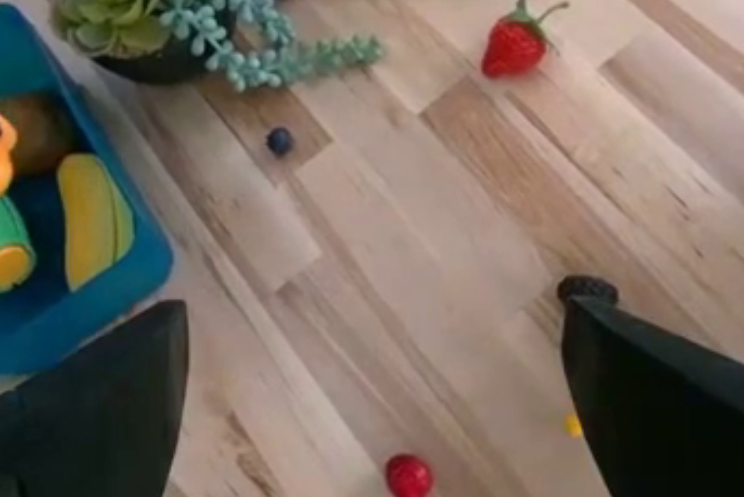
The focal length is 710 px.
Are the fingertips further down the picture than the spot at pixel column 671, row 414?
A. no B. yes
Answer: A. no
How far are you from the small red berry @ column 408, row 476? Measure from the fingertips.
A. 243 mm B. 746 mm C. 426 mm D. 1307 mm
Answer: A. 243 mm
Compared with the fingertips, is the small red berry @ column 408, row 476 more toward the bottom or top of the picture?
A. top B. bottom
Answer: B. bottom
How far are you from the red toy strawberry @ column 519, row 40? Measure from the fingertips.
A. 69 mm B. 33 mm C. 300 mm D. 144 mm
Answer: C. 300 mm
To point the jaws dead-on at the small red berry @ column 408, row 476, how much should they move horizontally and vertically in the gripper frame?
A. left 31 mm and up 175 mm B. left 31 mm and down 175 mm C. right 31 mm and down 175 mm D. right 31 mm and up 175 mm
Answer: C. right 31 mm and down 175 mm
